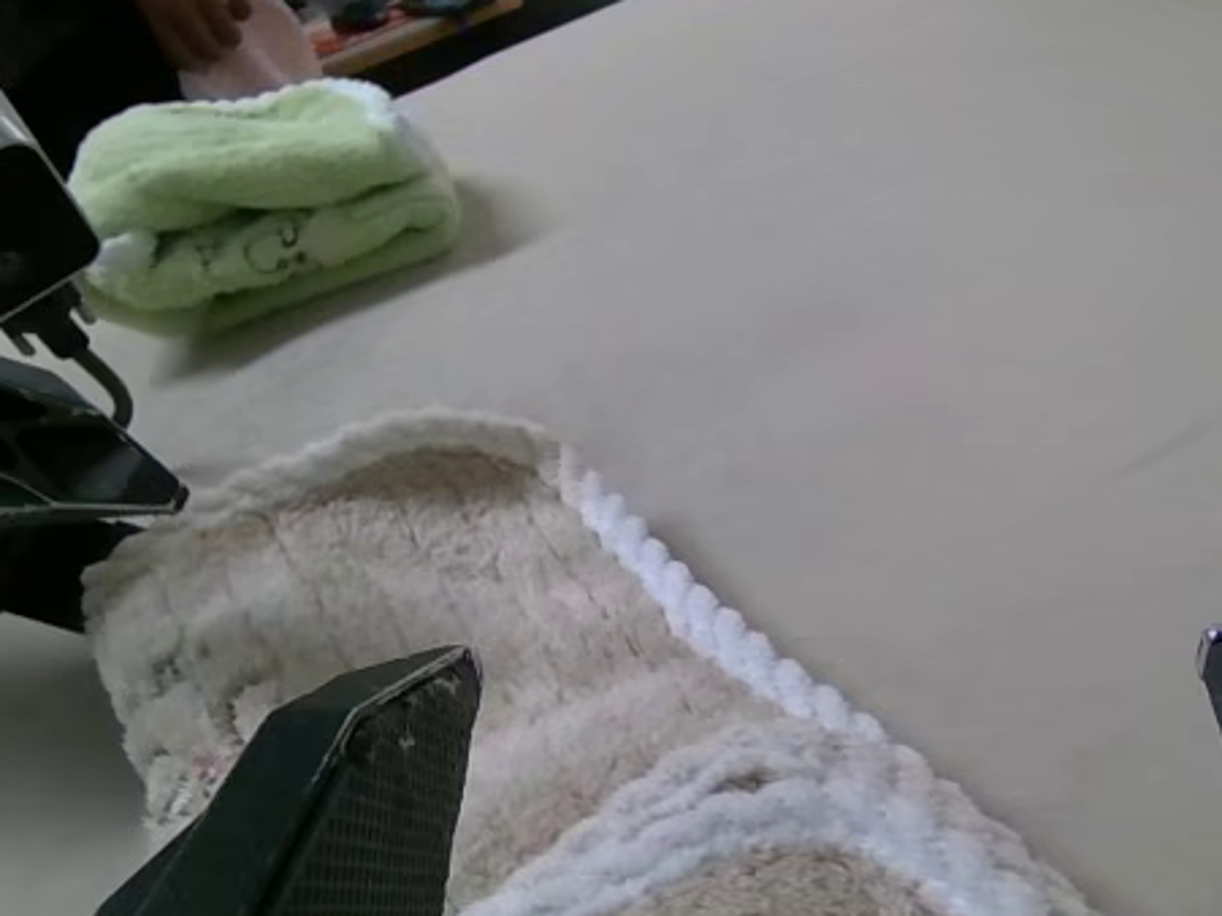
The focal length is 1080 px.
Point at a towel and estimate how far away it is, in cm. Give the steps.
Location: (234, 210)
Opposite edges: (251, 99), (281, 308)
Size in pixels = √((281 − 251)² + (308 − 99)²) = 211 px
Actual size ≈ 8.1 cm
Depth = focal length × actual size ÷ size in pixels = 1080 × 8.1 ÷ 211 = 41.5 cm
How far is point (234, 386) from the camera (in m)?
0.370
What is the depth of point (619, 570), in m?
0.206
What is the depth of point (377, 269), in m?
0.411
